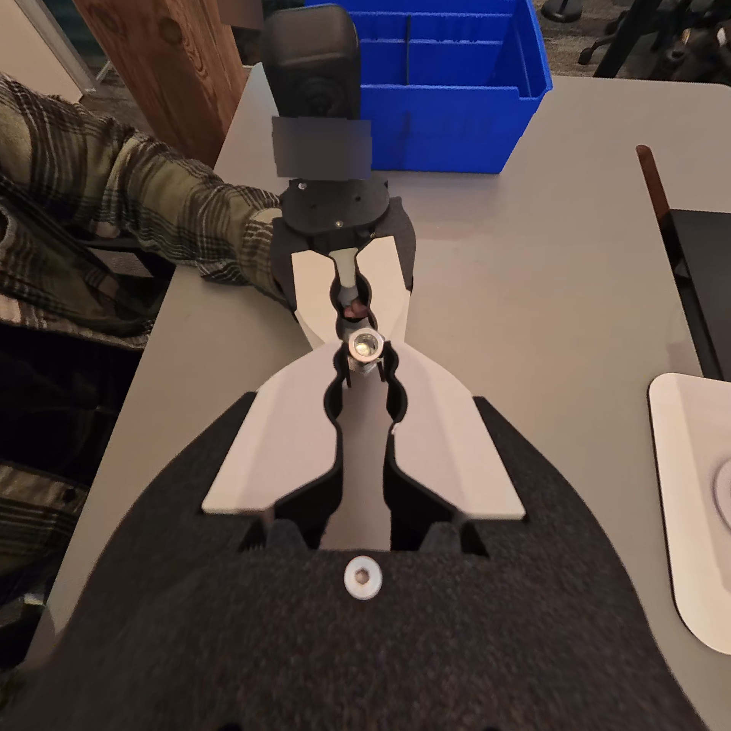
sensor-to-surface at column 655, row 240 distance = 374 millimeters
the blue divided bin at column 455, row 102 depth value = 326 millimeters
range to the nut at column 364, row 348 = 147 millimeters
